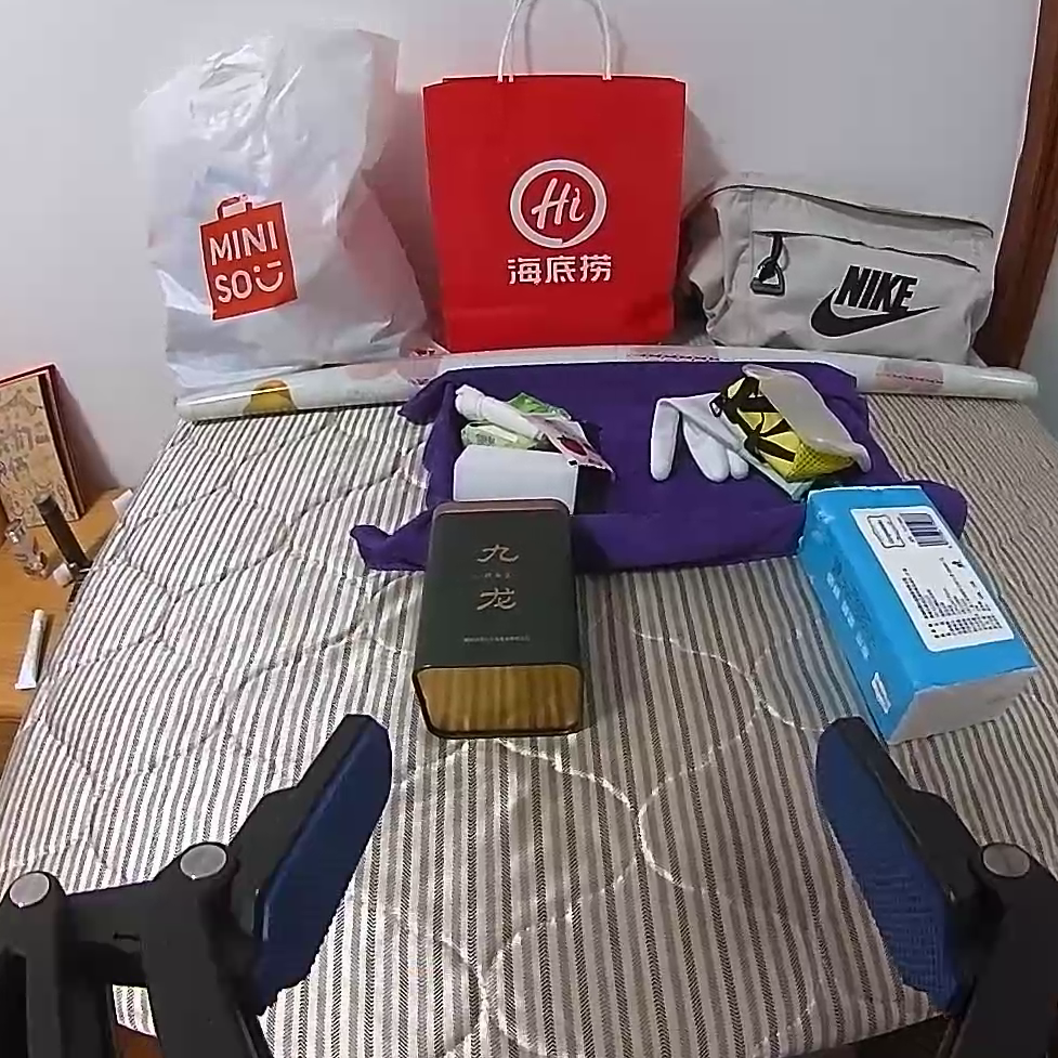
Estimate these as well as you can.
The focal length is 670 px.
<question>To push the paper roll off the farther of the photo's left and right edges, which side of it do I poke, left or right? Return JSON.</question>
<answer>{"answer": "left"}</answer>
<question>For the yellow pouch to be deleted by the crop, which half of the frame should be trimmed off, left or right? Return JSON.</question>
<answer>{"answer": "right"}</answer>
